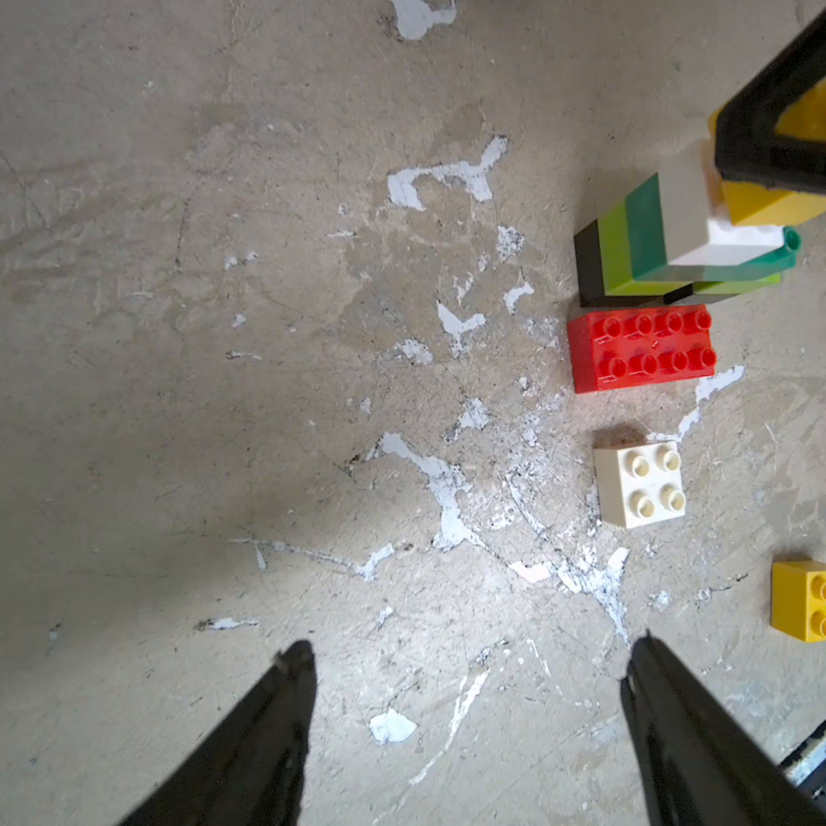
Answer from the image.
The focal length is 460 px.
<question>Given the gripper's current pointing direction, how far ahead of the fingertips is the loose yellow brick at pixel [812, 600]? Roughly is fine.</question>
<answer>10 cm.</answer>
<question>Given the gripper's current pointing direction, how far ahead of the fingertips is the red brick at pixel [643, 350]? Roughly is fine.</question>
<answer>13 cm.</answer>
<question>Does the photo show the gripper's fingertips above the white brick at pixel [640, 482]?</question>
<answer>Nope.</answer>
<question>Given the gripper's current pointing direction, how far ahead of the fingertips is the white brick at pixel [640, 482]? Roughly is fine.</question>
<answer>10 cm.</answer>
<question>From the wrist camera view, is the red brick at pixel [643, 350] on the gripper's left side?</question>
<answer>Nope.</answer>
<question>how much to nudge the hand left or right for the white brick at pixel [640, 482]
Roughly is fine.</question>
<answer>7 cm right.</answer>
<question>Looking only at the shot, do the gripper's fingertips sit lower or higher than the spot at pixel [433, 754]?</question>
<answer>Higher.</answer>
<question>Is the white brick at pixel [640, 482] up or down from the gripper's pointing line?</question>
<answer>Down.</answer>
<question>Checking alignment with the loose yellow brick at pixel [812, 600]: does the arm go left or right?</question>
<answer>Right.</answer>
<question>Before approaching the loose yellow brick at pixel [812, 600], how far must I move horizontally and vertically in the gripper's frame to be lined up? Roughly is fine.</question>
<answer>16 cm right, 10 cm down.</answer>
